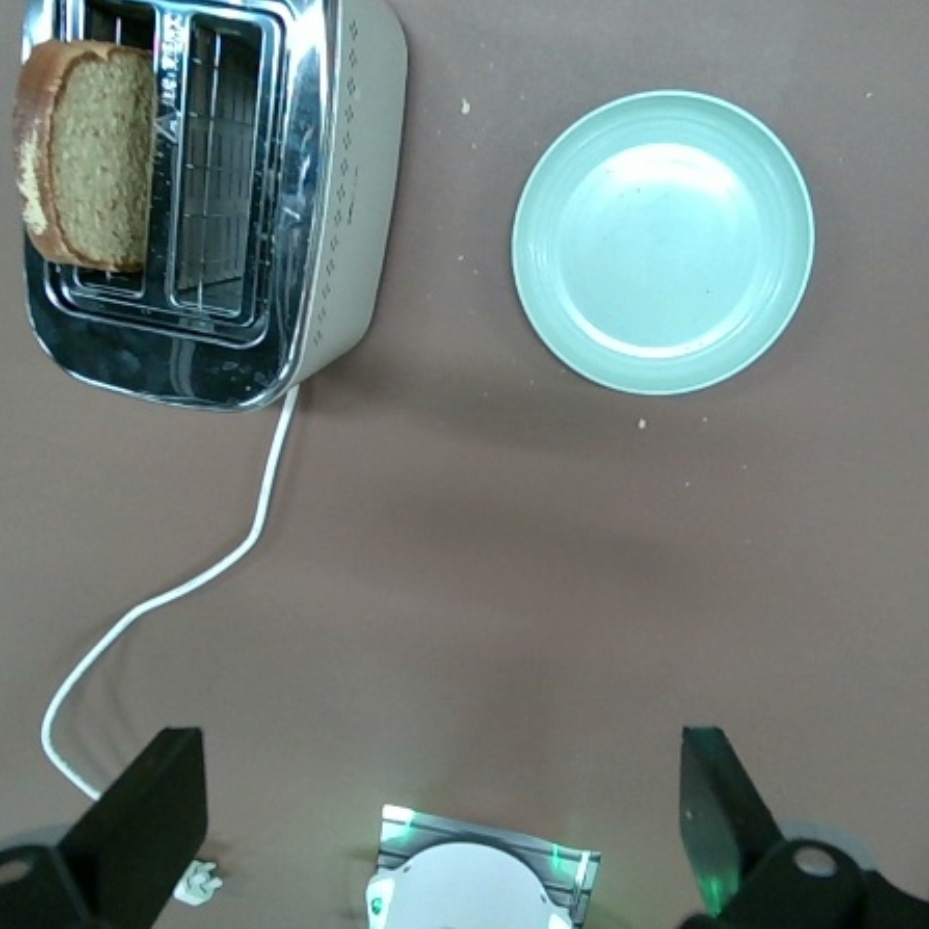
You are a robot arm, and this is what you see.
Horizontal side of the slice where the fingertips appear: right
Keeping the gripper fixed, to line up with it the toaster would have to be pushed in this view to the right.
